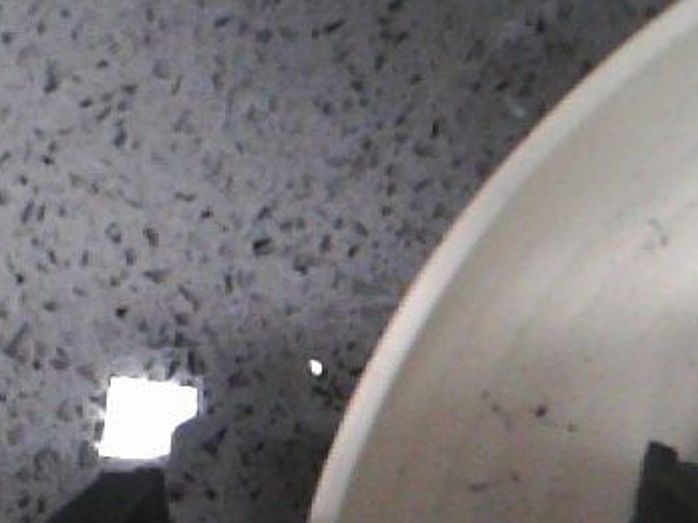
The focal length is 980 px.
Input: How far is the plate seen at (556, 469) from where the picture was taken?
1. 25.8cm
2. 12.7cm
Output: 2
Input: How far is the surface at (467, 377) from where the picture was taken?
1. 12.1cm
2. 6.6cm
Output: 1
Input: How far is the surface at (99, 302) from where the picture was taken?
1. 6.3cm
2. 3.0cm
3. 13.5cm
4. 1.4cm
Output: 3
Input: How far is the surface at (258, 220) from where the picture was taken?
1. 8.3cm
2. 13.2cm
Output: 2
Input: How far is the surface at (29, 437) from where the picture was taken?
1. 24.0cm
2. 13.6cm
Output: 2
